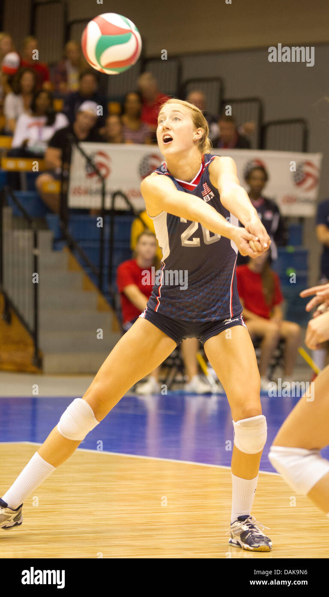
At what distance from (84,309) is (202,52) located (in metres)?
6.39

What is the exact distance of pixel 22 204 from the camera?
1243 centimetres

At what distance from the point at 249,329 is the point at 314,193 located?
353 cm

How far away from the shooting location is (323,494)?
286 centimetres

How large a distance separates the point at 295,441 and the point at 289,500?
2.09m

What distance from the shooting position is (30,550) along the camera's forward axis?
3.60m

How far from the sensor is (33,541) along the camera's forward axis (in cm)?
377

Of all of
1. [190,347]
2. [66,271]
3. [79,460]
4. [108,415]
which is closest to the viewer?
[79,460]

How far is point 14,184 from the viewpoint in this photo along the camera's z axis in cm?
1254

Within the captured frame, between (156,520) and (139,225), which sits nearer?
(156,520)

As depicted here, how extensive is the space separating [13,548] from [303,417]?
1.44 metres

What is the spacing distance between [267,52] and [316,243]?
3503mm

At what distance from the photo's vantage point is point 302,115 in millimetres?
15250

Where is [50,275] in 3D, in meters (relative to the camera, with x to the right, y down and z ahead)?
(-1.53, -0.32, 12.18)

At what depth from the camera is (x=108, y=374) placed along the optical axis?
12.6ft

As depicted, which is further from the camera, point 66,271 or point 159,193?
point 66,271

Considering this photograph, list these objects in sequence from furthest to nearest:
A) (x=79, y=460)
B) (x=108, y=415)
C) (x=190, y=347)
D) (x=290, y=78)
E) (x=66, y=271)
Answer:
(x=290, y=78)
(x=66, y=271)
(x=190, y=347)
(x=108, y=415)
(x=79, y=460)

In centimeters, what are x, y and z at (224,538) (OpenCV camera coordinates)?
(26, 105, 394)

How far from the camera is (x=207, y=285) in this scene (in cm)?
391

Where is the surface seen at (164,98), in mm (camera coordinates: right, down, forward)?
(2, -961, 4359)

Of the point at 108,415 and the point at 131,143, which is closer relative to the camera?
the point at 108,415

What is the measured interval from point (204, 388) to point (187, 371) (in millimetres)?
284
